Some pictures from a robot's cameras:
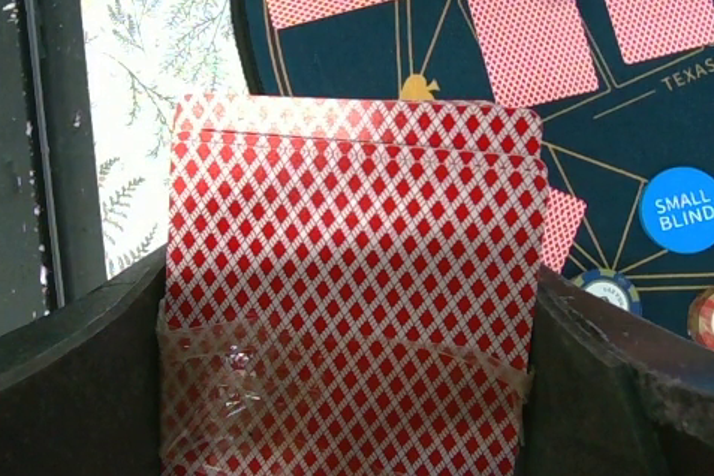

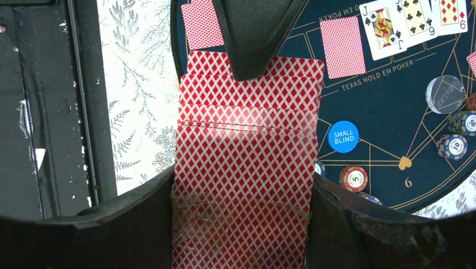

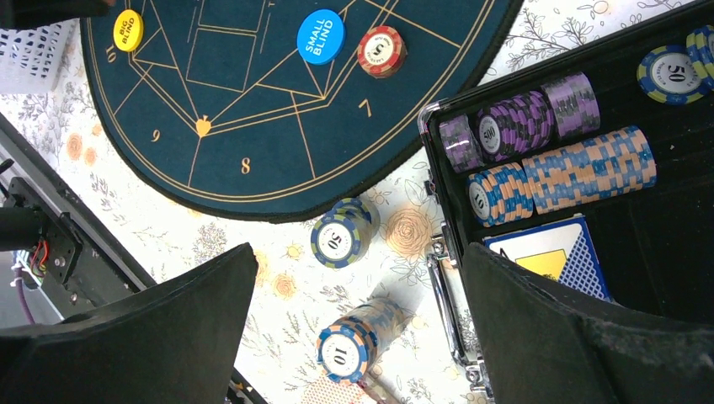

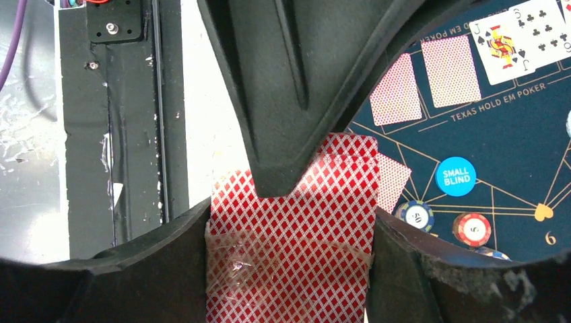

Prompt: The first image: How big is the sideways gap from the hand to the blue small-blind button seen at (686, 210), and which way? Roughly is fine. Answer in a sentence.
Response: The side-to-side move that centers the gripper on the blue small-blind button seen at (686, 210) is 20 cm right.

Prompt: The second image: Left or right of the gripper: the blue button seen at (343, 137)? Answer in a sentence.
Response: The blue button seen at (343, 137) is positioned to the gripper's right.

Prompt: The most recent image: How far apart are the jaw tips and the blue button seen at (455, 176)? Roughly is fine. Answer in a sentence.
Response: The straight-line distance between the gripper tips and the blue button seen at (455, 176) is 30 cm.

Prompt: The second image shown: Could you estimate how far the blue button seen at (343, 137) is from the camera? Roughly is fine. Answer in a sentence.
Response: The estimated depth of the blue button seen at (343, 137) from the camera is 38 cm.

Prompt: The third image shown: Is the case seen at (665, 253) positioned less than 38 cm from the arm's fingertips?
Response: Yes.

